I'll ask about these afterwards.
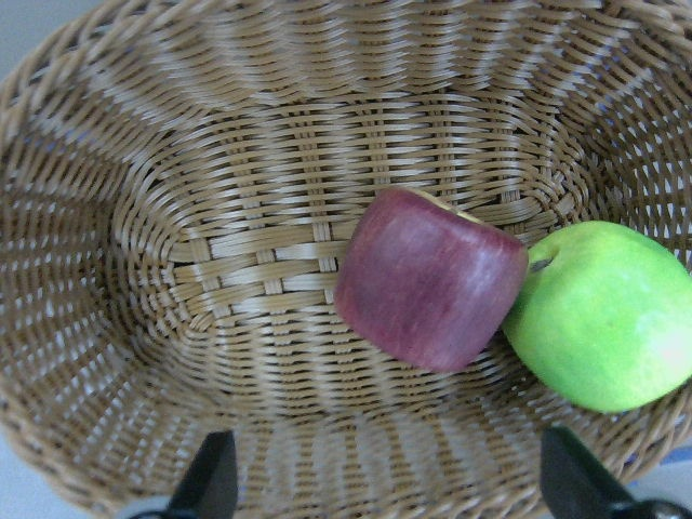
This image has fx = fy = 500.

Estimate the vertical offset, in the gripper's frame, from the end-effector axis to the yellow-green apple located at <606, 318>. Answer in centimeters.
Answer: Up: 2.9 centimeters
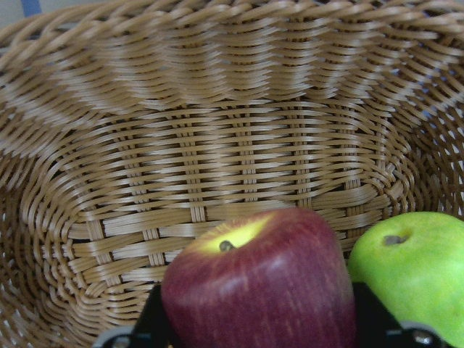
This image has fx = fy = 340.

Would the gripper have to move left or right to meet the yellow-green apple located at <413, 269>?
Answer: Right
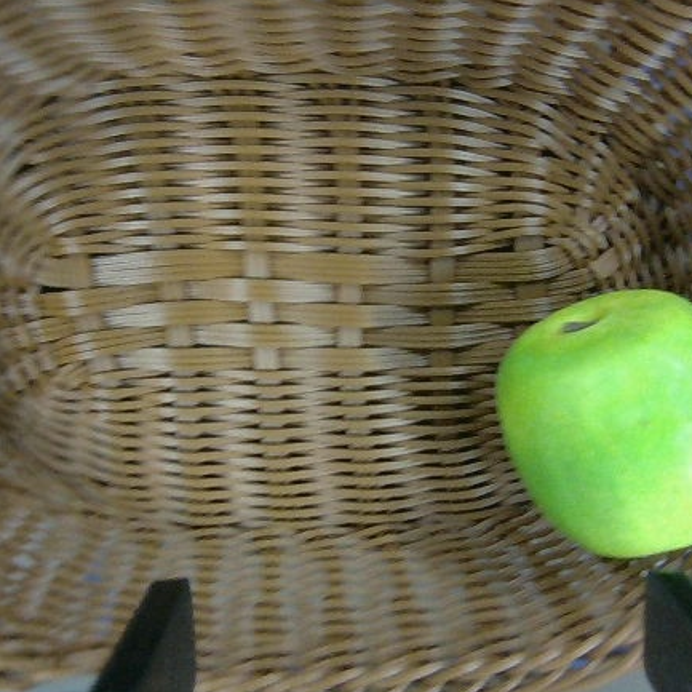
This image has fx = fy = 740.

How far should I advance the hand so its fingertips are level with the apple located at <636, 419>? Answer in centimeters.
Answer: 5.7 centimeters
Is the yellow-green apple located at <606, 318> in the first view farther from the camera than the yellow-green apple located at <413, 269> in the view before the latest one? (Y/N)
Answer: Y
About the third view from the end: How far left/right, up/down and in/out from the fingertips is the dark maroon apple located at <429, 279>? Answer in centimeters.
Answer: Right: 2.0 centimeters, up: 4.6 centimeters, forward: 3.9 centimeters
